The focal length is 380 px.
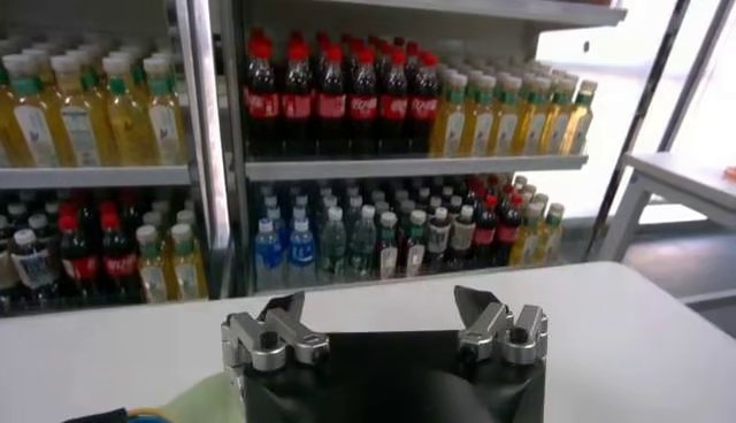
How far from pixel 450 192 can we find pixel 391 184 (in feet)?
0.573

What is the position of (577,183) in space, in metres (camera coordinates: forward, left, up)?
(1.806, -0.978, 0.156)

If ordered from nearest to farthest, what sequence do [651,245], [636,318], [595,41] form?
1. [636,318]
2. [595,41]
3. [651,245]

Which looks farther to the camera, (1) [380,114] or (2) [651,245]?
(2) [651,245]

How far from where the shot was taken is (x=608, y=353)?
0.319 meters

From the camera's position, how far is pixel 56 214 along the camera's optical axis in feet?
2.827

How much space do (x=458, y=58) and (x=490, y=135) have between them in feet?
0.997

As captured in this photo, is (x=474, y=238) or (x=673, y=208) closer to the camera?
(x=474, y=238)

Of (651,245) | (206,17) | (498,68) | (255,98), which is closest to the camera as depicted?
(206,17)

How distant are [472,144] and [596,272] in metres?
0.564

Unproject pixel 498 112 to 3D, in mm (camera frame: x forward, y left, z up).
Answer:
(916, -304, 251)

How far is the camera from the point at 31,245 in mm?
772

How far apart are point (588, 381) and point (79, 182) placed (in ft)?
2.873

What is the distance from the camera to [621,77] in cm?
169.2

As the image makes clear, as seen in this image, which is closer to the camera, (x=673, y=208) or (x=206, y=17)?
(x=206, y=17)

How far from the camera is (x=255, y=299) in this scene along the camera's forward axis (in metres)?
0.341

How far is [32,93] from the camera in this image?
0.678 m

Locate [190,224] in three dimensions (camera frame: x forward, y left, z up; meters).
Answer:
(0.878, 0.421, -0.020)

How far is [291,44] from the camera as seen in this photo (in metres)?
0.784

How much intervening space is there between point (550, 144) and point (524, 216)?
20.6cm

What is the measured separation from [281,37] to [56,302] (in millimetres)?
823

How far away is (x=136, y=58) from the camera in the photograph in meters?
0.762

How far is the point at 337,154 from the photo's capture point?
34.27 inches
